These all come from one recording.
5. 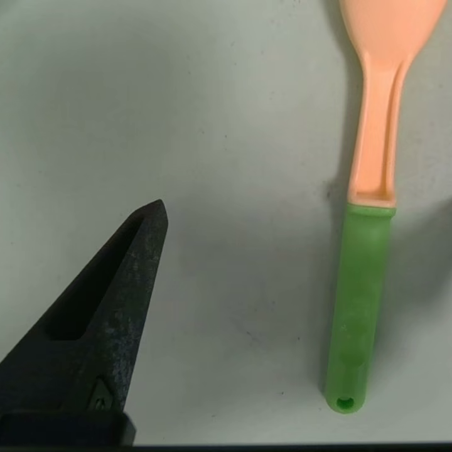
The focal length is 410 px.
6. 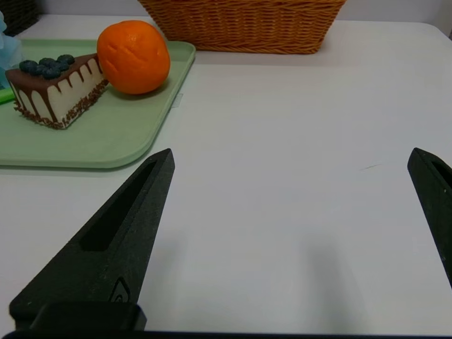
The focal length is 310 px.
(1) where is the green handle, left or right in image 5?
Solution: right
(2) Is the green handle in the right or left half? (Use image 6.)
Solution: left
